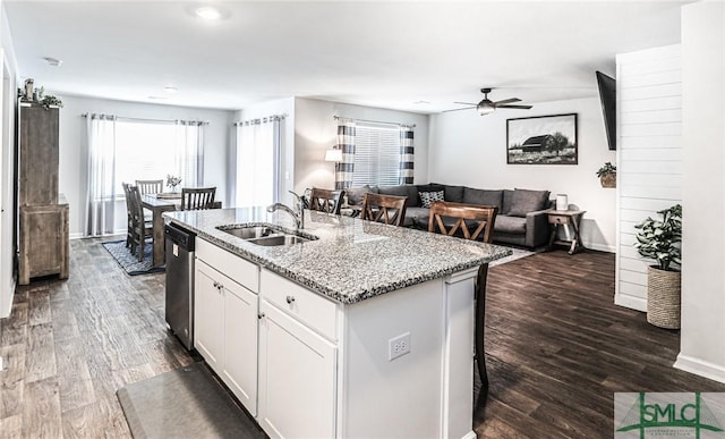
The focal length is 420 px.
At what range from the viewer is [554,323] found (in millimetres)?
3357

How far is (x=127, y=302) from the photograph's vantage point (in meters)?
3.72

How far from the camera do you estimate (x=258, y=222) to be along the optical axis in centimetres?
278

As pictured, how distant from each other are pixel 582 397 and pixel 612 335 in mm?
1113

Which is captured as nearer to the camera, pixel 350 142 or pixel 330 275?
pixel 330 275

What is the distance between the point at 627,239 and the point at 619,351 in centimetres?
134

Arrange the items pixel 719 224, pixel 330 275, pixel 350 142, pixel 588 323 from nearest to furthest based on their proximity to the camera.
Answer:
pixel 330 275
pixel 719 224
pixel 588 323
pixel 350 142

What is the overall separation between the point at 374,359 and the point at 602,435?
4.19 ft

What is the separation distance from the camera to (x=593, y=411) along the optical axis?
215 cm

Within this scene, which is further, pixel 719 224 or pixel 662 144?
pixel 662 144

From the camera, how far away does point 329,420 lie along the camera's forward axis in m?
1.43

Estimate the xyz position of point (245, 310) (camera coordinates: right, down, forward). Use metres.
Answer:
(-0.56, 0.43, 1.98)

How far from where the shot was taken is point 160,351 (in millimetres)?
2797

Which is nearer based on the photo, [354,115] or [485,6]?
[485,6]

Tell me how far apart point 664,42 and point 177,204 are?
518 centimetres

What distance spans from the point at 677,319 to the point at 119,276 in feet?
17.2

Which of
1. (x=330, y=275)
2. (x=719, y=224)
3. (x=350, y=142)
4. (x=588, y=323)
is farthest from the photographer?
(x=350, y=142)

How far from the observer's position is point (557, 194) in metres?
6.76

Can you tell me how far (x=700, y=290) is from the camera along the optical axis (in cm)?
259

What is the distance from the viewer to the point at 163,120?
7.46 m

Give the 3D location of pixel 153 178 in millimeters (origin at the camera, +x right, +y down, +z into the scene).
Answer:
(-3718, -725, 7457)

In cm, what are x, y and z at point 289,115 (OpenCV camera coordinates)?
(-116, -165, 665)

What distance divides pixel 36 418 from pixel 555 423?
2.52 metres
